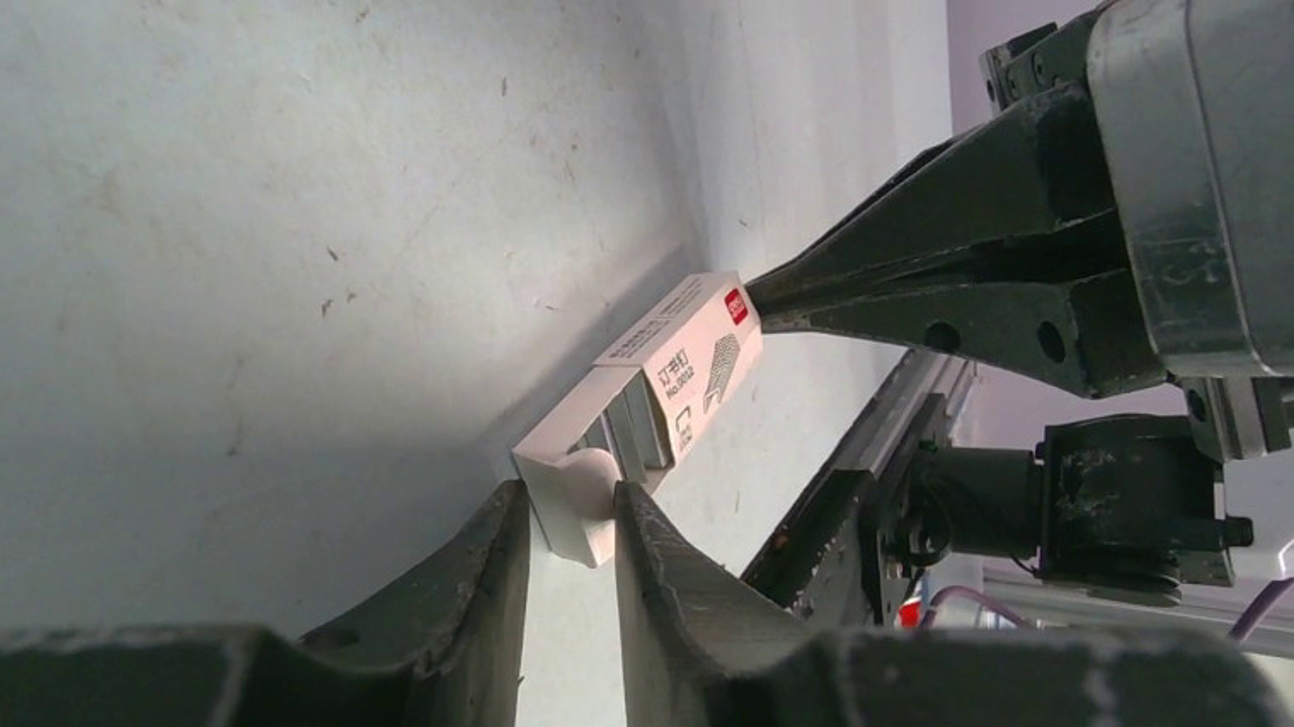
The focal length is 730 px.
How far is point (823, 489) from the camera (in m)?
0.362
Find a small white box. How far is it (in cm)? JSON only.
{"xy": [618, 433], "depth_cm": 15.9}
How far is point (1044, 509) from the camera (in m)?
0.381
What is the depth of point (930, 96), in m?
0.522
